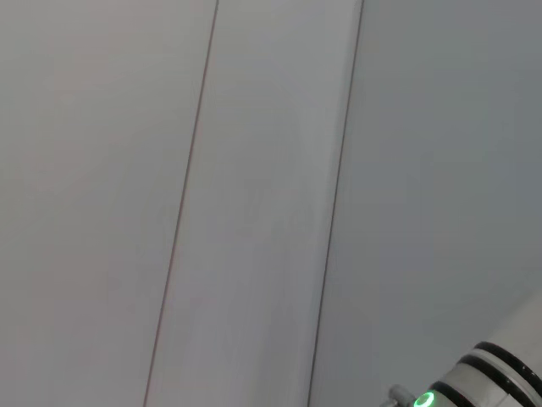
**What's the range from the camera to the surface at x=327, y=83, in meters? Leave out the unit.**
0.801

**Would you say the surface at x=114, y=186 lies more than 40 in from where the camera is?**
No

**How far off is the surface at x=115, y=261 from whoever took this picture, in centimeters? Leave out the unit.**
48.9

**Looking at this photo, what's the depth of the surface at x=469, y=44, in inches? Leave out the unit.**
30.1

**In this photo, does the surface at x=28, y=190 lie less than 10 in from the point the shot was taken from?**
No

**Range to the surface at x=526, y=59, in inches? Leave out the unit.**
28.4

